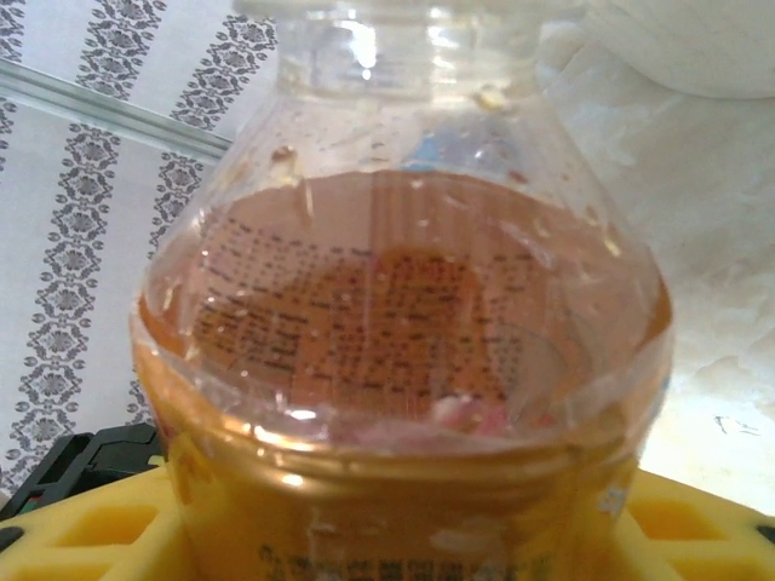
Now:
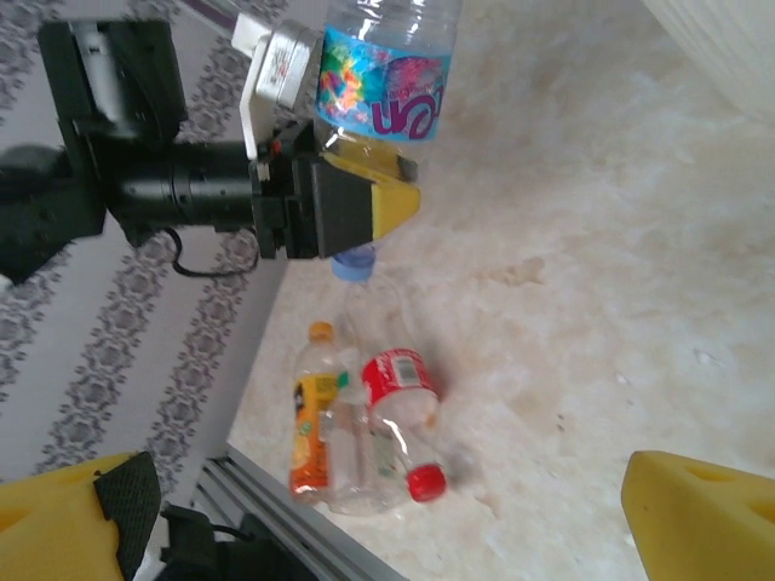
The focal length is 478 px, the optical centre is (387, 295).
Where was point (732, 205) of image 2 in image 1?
[701, 211]
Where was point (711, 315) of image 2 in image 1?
[720, 364]
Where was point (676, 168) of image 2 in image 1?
[616, 175]
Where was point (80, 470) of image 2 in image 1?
on the gripper
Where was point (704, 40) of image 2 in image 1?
[616, 18]
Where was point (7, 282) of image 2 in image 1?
moved
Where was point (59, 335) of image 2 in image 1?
out of view
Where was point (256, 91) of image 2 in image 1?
moved
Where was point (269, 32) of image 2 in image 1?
moved
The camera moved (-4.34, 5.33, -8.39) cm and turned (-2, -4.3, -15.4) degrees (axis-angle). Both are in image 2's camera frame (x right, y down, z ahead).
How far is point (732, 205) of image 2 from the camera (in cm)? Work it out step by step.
In image 1: (701, 211)
Lens distortion: small
Corrected for the turn = (701, 211) rotated by (2, 4.3, 15.4) degrees = (770, 286)
Shift in y = 286 − 205 = 81 px
Pixels from centre = 286 − 295 = -9 px
Depth = (focal length × move down − pixels from centre × move ahead) ÷ shift = (478 × 5.33 − (-9) × (-8.39)) ÷ 81 = (2547.74 − 75.51) ÷ 81 = 2472.23 ÷ 81 = 30.5 cm
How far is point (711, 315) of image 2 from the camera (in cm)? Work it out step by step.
In image 1: (720, 364)
Lens distortion: small
Corrected for the turn = (720, 364) rotated by (2, 4.3, 15.4) degrees = (743, 445)
Shift in y = 445 − 315 = 130 px
Pixels from centre = 445 − 295 = 150 px
Depth = (focal length × move down − pixels from centre × move ahead) ÷ shift = (478 × 5.33 − 150 × (-8.39)) ÷ 130 = (2547.74 − (-1258.5)) ÷ 130 = 3806.24 ÷ 130 = 29.3 cm
